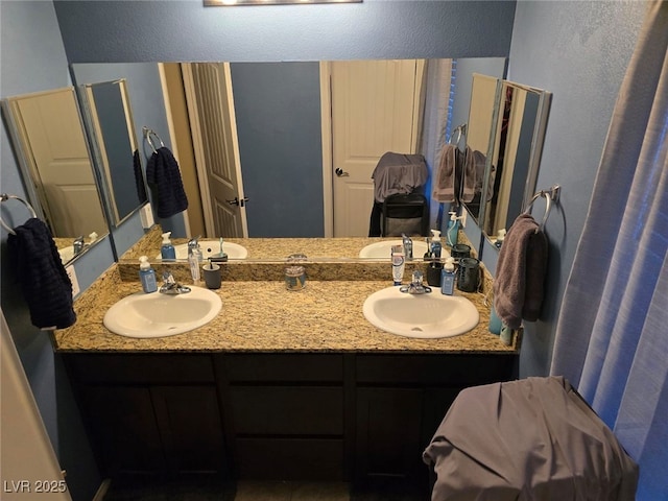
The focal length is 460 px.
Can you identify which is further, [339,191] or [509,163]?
[339,191]

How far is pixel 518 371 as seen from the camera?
5.64 feet

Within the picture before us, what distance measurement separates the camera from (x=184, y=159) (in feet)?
6.64

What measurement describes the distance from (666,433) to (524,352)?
0.78m

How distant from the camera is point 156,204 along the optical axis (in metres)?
2.12

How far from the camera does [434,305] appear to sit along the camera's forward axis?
1.99 metres

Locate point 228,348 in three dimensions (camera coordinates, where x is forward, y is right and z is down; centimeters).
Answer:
(170, -39, 36)

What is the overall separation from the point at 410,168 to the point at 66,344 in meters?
1.52

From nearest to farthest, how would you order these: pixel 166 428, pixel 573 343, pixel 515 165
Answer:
pixel 573 343
pixel 515 165
pixel 166 428

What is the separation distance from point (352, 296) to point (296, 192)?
52 cm

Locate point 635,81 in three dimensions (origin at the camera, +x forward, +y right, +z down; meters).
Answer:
(0.91, 0.59, -0.33)

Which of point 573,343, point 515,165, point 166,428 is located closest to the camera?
point 573,343

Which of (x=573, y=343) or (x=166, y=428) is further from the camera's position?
(x=166, y=428)

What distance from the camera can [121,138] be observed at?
6.55 feet

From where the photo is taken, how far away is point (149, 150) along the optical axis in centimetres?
203

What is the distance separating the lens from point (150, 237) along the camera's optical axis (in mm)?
2182

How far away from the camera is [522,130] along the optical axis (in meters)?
1.59

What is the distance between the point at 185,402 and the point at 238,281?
58 centimetres

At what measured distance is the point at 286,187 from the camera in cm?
202

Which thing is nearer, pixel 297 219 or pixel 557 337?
pixel 557 337

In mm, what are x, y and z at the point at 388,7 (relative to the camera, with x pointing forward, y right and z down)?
(1739, 206, -912)

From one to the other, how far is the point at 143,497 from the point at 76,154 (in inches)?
59.6

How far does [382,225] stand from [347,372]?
0.67m
